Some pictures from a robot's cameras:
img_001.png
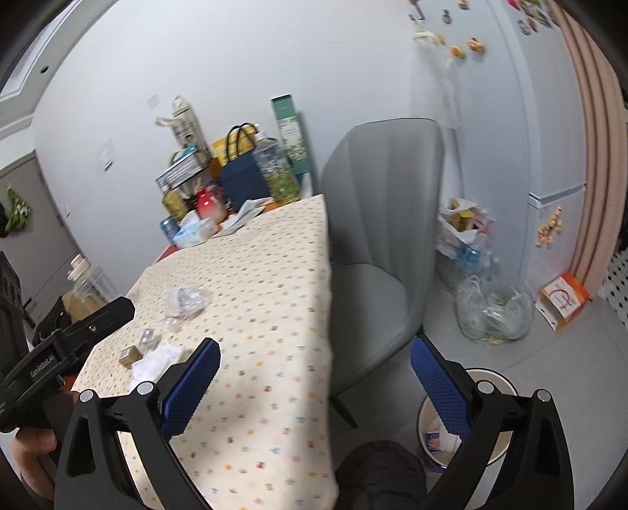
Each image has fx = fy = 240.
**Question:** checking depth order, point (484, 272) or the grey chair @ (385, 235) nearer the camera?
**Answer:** the grey chair @ (385, 235)

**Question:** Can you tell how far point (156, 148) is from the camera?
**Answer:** 93.0 centimetres

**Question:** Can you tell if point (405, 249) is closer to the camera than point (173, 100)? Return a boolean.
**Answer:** true

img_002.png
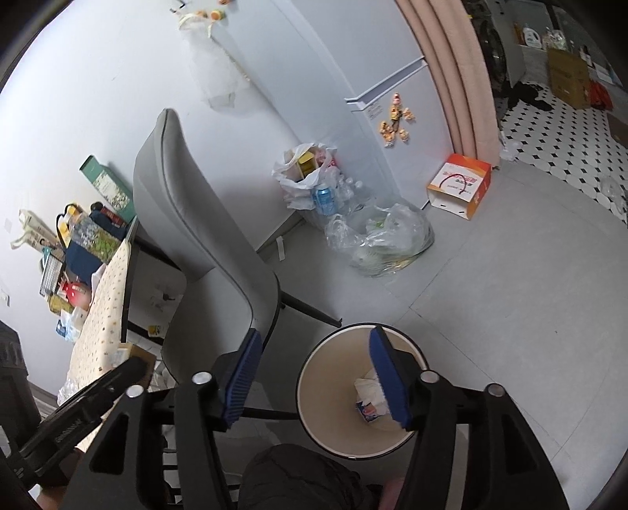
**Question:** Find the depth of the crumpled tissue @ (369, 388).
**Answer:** 54.0 centimetres

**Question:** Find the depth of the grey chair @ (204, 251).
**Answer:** 42.1 centimetres

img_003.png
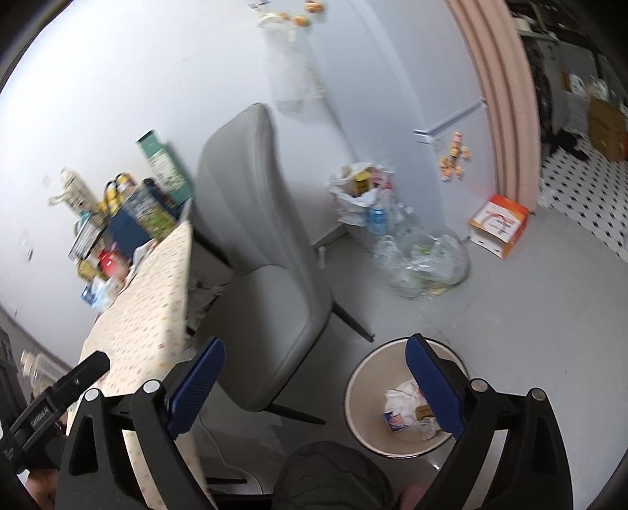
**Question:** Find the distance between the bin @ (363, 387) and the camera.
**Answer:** 47.3 centimetres

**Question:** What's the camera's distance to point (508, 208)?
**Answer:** 81.5 centimetres

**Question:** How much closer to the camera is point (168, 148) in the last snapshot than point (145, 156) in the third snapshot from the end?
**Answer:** 13.7 centimetres

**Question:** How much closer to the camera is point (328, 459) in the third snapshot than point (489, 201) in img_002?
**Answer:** 50.5 centimetres

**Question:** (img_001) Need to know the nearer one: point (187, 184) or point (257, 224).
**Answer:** point (257, 224)

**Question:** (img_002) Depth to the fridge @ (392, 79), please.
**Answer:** 56.8 centimetres

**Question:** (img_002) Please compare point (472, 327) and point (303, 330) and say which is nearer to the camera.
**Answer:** point (472, 327)

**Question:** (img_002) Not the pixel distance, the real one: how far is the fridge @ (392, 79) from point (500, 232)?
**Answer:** 68.2 centimetres

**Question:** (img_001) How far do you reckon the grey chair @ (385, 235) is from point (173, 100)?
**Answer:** 111.8 centimetres

